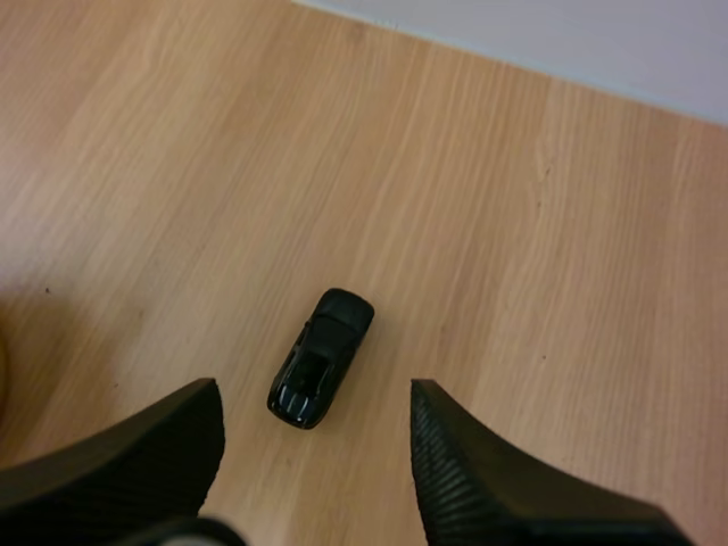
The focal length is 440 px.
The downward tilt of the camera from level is 71°.
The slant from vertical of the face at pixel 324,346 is 84°.
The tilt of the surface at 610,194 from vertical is 90°.
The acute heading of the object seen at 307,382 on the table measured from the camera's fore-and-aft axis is 22°.
